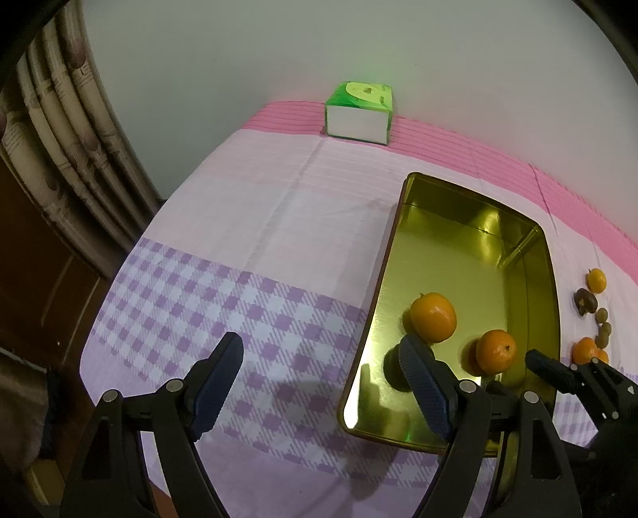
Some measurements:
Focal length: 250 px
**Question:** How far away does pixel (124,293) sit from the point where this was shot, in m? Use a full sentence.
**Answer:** Pixel (124,293) appears at a camera distance of 0.210 m.

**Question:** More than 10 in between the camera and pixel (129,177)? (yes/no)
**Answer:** yes

